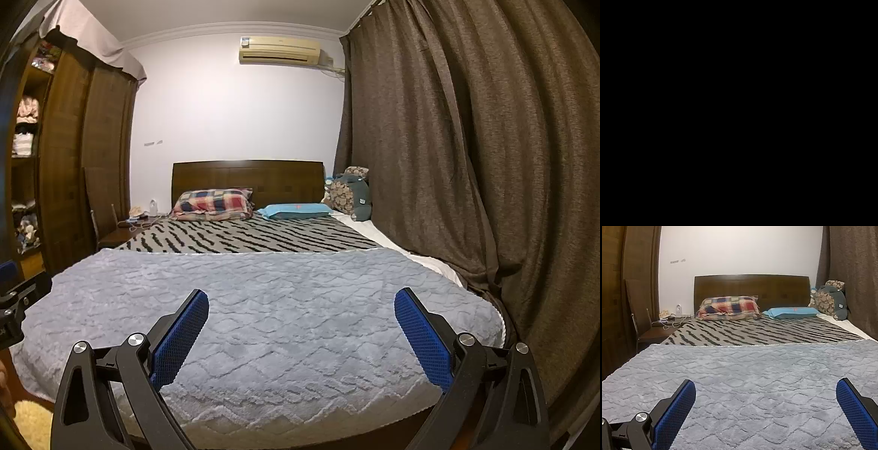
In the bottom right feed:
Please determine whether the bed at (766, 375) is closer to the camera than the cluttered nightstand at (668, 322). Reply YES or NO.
YES
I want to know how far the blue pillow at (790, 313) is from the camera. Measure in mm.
roughly 1707 mm
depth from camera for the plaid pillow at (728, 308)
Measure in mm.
roughly 1747 mm
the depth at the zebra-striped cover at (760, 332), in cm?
roughly 128.2 cm
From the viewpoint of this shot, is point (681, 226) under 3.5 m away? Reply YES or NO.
YES
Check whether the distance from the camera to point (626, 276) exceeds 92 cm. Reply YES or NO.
YES
